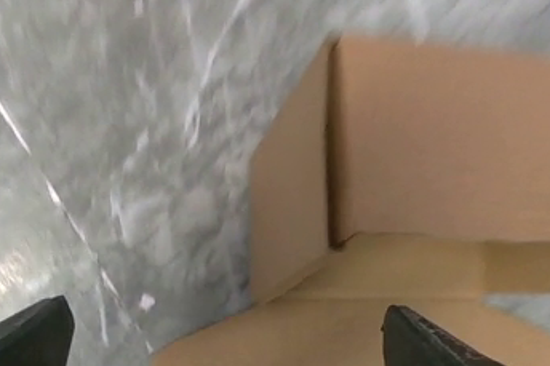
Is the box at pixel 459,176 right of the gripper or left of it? right
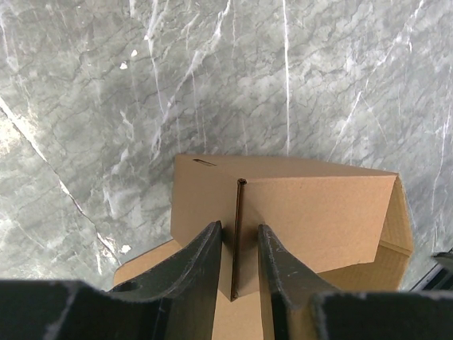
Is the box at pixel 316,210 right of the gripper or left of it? right
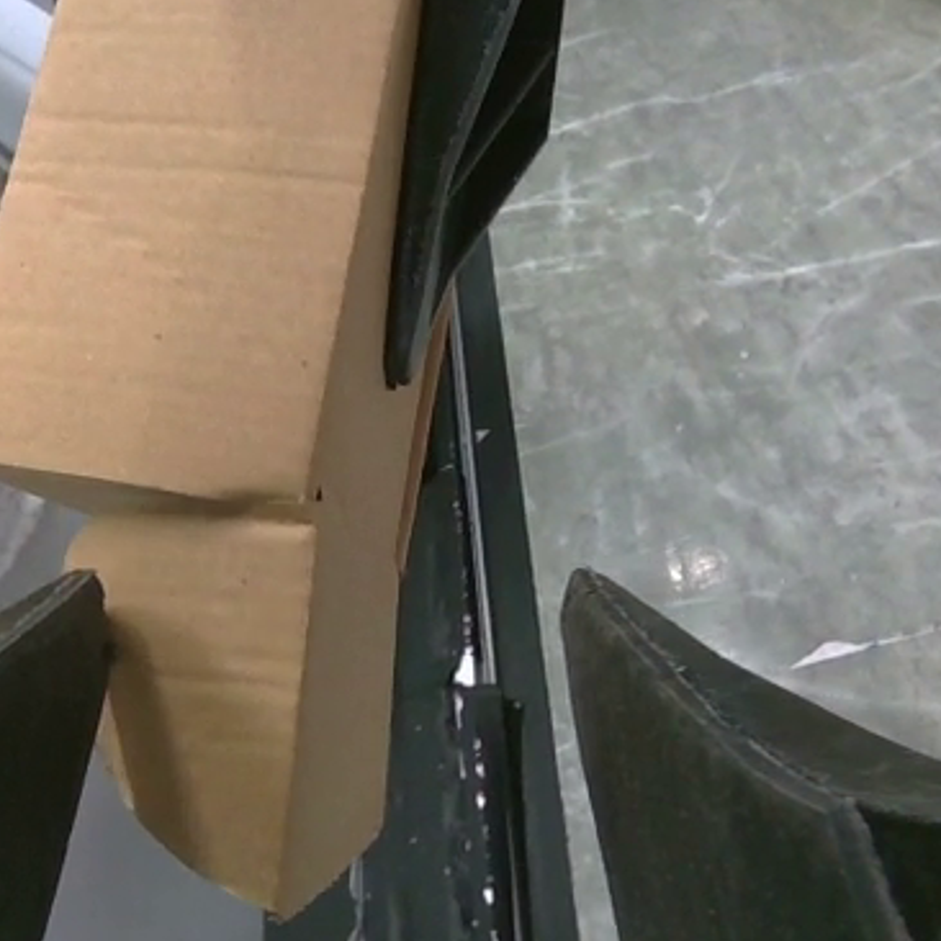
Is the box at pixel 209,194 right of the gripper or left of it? left
